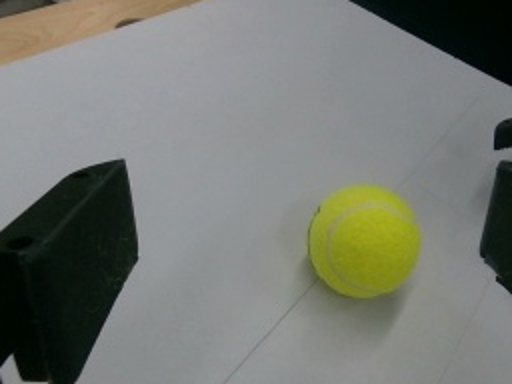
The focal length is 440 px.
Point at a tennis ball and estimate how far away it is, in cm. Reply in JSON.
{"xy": [365, 237], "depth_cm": 23.0}
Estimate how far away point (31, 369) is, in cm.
7.3
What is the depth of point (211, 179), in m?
0.312
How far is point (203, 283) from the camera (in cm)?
25.8
